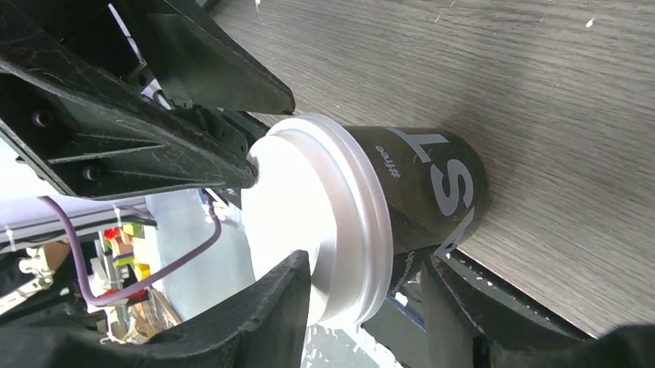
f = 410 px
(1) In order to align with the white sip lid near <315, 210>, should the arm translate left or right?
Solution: left
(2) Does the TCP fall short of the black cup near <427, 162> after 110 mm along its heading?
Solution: No
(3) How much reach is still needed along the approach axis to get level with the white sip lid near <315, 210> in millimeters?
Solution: 12
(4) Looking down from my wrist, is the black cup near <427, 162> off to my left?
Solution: No
